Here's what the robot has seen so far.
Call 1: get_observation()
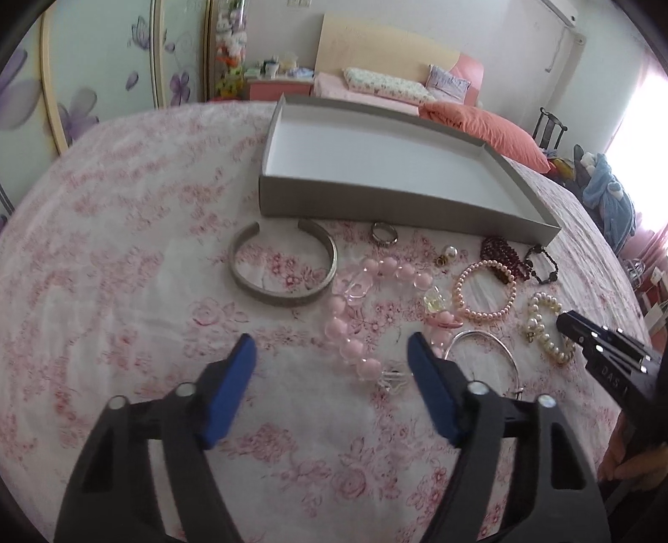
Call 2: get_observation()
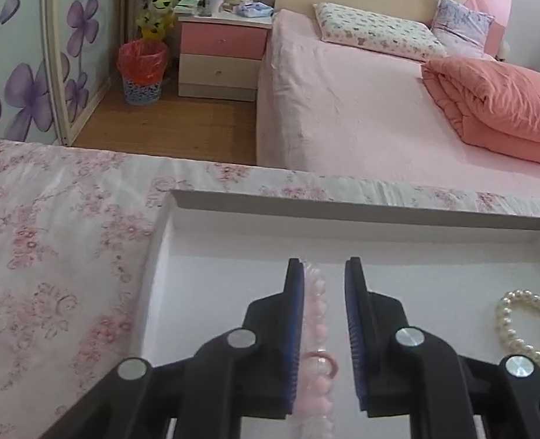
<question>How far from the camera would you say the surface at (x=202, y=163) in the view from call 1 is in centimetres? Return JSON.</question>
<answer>{"estimate_cm": 21.1}</answer>
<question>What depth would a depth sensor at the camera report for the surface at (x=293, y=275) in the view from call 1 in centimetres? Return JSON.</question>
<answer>{"estimate_cm": 15.5}</answer>
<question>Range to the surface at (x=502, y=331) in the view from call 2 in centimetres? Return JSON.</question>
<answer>{"estimate_cm": 20.4}</answer>
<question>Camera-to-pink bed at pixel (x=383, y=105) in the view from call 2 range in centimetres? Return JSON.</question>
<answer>{"estimate_cm": 111.6}</answer>
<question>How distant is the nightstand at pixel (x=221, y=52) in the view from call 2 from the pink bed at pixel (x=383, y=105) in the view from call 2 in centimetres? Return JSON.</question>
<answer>{"estimate_cm": 93.8}</answer>
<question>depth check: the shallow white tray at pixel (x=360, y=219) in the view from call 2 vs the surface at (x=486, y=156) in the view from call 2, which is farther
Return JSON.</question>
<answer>{"estimate": "surface at (x=486, y=156) in the view from call 2"}</answer>
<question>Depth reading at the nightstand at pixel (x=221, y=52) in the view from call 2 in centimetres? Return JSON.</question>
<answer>{"estimate_cm": 164.4}</answer>
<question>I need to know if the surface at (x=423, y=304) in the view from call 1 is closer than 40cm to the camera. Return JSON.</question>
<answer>{"estimate": true}</answer>
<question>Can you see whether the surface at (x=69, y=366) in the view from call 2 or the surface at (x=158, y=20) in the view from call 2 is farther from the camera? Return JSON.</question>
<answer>{"estimate": "surface at (x=158, y=20) in the view from call 2"}</answer>
